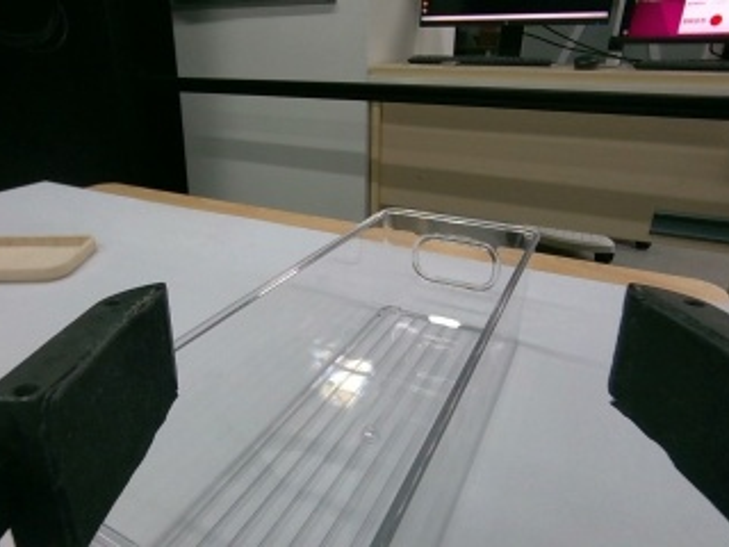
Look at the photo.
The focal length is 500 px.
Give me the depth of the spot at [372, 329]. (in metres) 0.324 m
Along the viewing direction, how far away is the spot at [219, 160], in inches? 70.9 in
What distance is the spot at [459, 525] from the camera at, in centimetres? 18.9 cm
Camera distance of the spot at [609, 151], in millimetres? 1283 mm
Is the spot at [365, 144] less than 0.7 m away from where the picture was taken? nope
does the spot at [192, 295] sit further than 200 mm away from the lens yep
